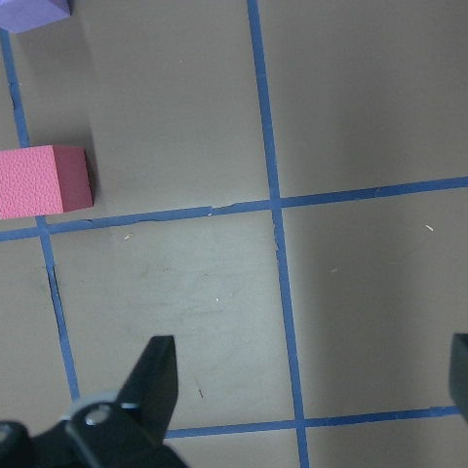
* **Tool tip up/down in camera frame to the pinkish red block at <39, 179>:** up
* **EE-frame delta to the purple block at <13, 15>:** left by 0.247 meters, up by 0.174 meters and forward by 0.267 meters
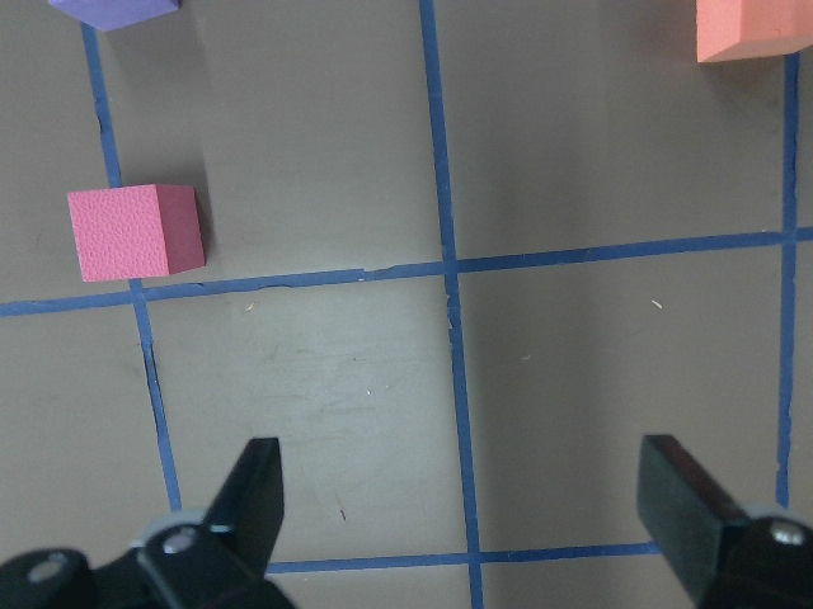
* **Tool tip up/down in camera frame to the orange block at <734, 28>:** up
* **EE-frame delta to the pinkish red block at <134, 231>:** left by 0.199 meters, up by 0.037 meters and forward by 0.230 meters
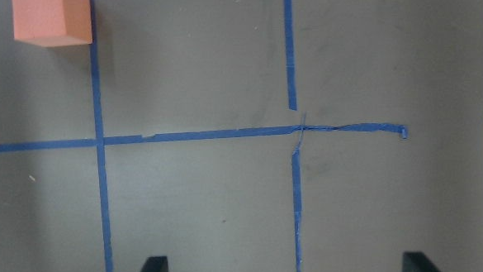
* **Tool tip up/down in camera frame to the orange block:** up
